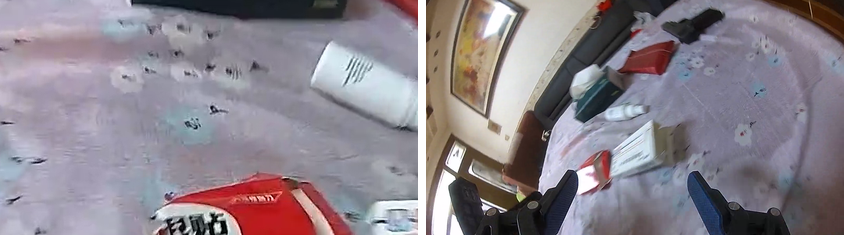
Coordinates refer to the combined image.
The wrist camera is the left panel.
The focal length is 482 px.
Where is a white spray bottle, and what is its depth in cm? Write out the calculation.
Position in the image: (389, 94)
Opposite edges: (383, 123), (406, 76)
Span in the image = √((406 - 383)² + (123 - 76)²) = 52 px
Real span ≈ 3.1 cm
Depth = focal length × real span / span in the image = 482 × 3.1 / 52 = 28.7 cm
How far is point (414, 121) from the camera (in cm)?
26.9
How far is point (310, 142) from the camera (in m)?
0.26
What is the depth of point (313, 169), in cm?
25.0
